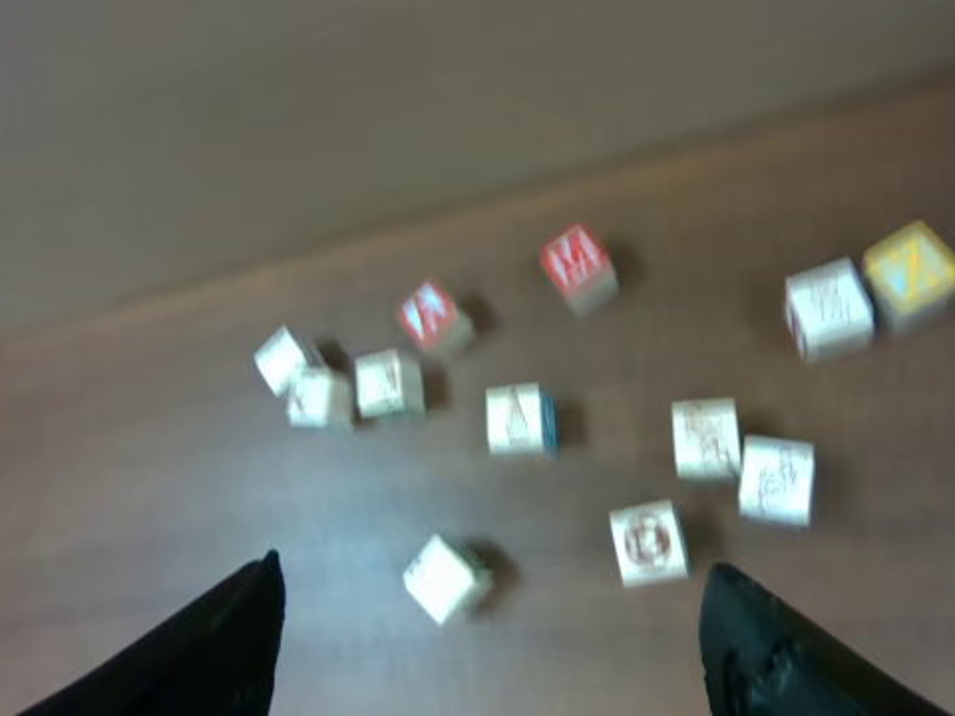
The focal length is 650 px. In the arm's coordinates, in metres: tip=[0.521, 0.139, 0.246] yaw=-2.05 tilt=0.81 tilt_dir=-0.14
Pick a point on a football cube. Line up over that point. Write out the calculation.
Football cube: pixel (649, 545)
Where the gripper would land: (660, 580)
Gap right in the picture ~ -0.001 m
Gap up in the picture ~ 0.017 m
Picture right, in the arm's axes = (cos(yaw), sin(yaw)) = (cos(-2.05), sin(-2.05)) = (-0.461, -0.887)
Picture up, in the arm's axes = (-sin(yaw), cos(yaw)) = (0.887, -0.461)
Move = gap right * picture right + gap up * picture up = -0.001 * (-0.461, -0.887) + 0.017 * (0.887, -0.461) = (0.016, -0.007) m
Goal = tip + move = (0.521, 0.139) + (0.016, -0.007) = (0.537, 0.132) m
Length of the move = sqrt(0.016**2 + (-0.007)**2) = 0.017 m
Lined up before the move (within 0.02 m)? 0.017 < 0.02, so yes
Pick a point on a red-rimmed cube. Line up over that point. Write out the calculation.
Red-rimmed cube: pixel (573, 261)
Where the gripper would land: (660, 580)
Gap right in the picture ~ -0.033 m
Gap up in the picture ~ 0.169 m
Picture right, in the arm's axes = (cos(yaw), sin(yaw)) = (cos(-2.05), sin(-2.05)) = (-0.461, -0.887)
Picture up, in the arm's axes = (-sin(yaw), cos(yaw)) = (0.887, -0.461)
Move = gap right * picture right + gap up * picture up = -0.033 * (-0.461, -0.887) + 0.169 * (0.887, -0.461) = (0.165, -0.049) m
Goal = tip + move = (0.521, 0.139) + (0.165, -0.049) = (0.686, 0.090) m
Length of the move = sqrt(0.165**2 + (-0.049)**2) = 0.172 m
Lined up before the move (within 0.02 m)? 0.172 >= 0.02, so no
